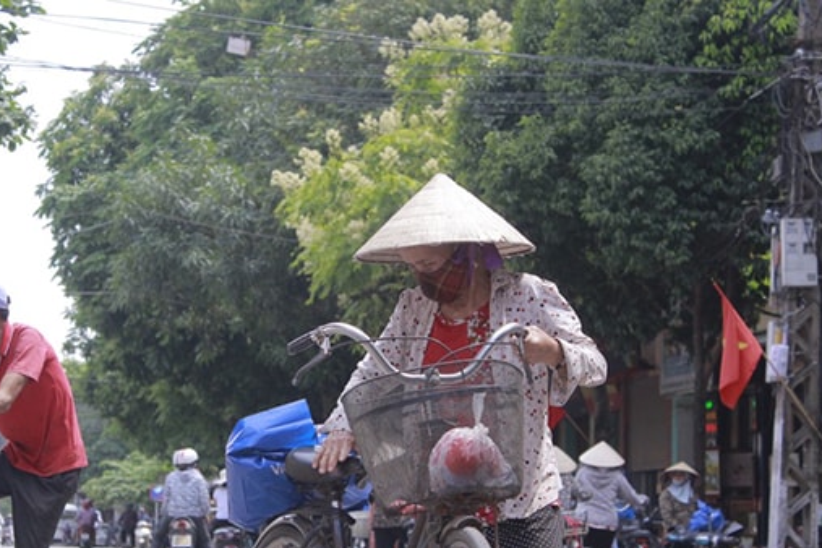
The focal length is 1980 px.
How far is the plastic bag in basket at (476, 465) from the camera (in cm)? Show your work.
Edges: (428, 478), (516, 478)
True size: about 22.2 cm
Apparent size = 516 - 428 = 88 px
Distance = focal length * true size / apparent size = 1980 * 22.2 / 88 = 499.5 cm
